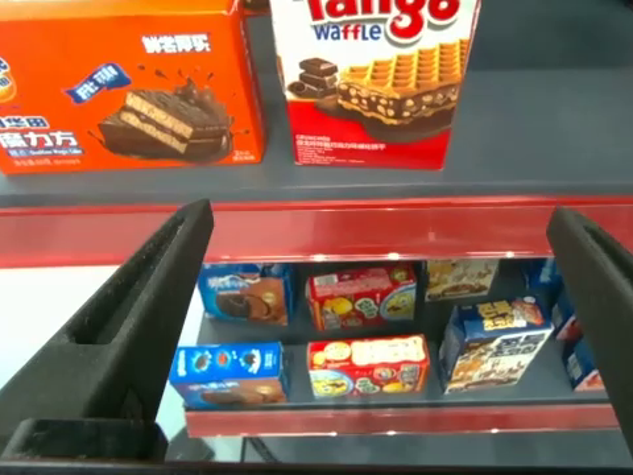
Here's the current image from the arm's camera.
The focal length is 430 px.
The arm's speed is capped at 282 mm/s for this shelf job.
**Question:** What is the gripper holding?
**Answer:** The gripper isn't holding anything.

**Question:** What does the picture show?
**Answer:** A gripper's dark fingers are in front of shelves with red edges, stocked with colourful boxes of snacks.

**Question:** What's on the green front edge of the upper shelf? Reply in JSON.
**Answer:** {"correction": "The front edge of the upper shelf is red, not green."}

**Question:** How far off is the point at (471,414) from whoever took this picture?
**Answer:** 0.568m.

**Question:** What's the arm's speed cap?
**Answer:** 282 mm/s

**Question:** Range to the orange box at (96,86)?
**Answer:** 0.252m.

